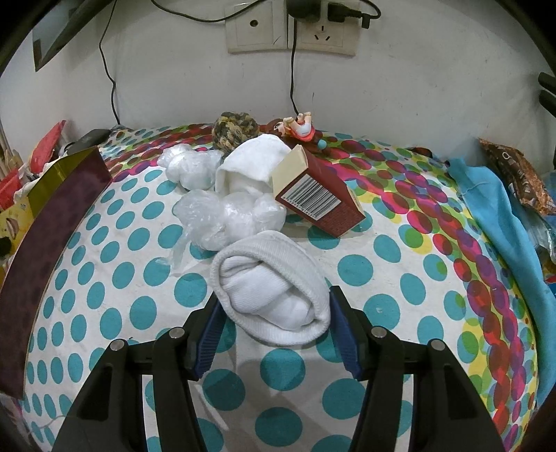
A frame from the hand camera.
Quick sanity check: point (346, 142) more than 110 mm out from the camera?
Yes.
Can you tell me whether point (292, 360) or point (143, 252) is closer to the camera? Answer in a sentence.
Pretty sure it's point (292, 360).
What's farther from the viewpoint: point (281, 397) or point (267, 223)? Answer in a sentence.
Point (267, 223) sits farther back.
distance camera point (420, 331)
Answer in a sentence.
It's about 106 mm away.
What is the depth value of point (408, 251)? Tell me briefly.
Approximately 145 mm.
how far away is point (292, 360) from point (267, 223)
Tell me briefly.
approx 80 mm
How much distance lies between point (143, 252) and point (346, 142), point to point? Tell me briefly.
Around 259 mm, point to point.
